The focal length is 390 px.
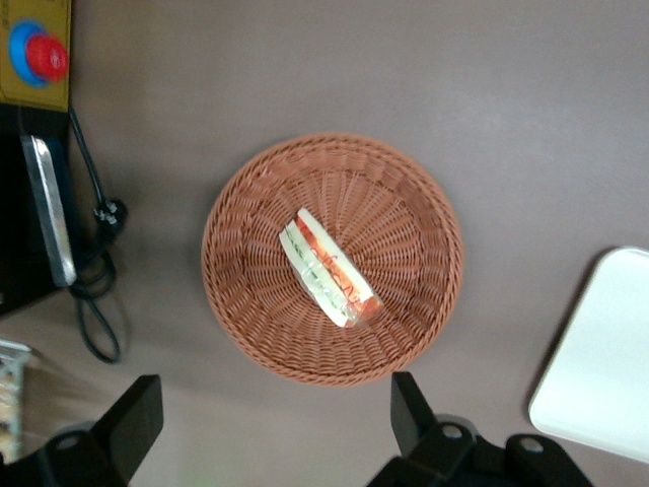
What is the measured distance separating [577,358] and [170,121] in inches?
23.17

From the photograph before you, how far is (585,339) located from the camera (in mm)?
496

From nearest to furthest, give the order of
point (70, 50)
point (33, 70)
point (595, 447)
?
point (33, 70) → point (70, 50) → point (595, 447)

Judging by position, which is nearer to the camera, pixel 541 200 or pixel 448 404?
pixel 541 200

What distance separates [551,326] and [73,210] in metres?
0.61

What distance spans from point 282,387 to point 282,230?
22.4 cm

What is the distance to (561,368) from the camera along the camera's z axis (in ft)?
1.67

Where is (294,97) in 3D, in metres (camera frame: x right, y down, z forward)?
(-0.038, -0.174, 0.453)

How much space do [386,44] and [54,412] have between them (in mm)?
677

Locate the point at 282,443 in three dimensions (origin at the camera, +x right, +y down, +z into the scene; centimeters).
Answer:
(-6.5, 28.2, 56.7)

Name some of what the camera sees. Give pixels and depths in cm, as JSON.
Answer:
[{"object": "basket", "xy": [243, 304], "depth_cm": 48.3}]

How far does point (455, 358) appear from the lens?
0.52 metres

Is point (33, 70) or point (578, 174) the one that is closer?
point (33, 70)

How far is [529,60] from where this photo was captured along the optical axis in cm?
42.9

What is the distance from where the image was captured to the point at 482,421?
538mm

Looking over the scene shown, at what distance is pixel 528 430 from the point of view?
1.761 feet

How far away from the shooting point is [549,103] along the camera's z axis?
438 millimetres

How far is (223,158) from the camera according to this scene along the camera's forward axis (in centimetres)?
47.4
